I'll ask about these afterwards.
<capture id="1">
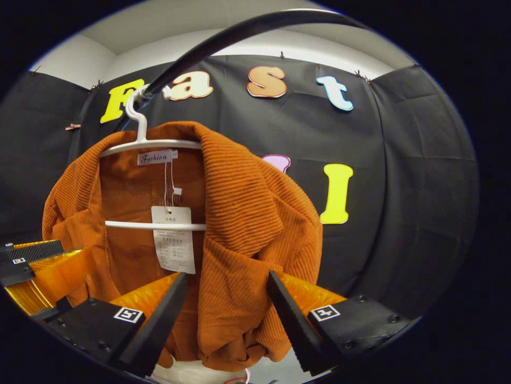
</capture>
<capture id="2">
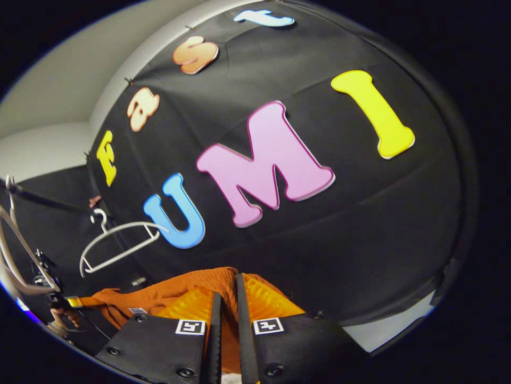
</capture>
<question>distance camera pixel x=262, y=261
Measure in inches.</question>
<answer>21.4 inches</answer>
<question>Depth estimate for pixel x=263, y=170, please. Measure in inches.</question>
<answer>17.7 inches</answer>
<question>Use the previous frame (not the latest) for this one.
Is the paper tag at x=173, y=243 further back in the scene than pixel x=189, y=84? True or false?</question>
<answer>False</answer>
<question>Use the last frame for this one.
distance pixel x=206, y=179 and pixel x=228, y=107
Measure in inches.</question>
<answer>10.7 inches</answer>
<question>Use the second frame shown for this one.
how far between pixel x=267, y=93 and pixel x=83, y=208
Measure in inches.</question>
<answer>50.9 inches</answer>
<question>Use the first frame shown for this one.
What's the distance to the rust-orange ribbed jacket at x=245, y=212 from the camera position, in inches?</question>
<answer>5.5 inches</answer>
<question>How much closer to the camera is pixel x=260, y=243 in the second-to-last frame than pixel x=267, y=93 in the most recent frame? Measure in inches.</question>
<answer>10.3 inches</answer>
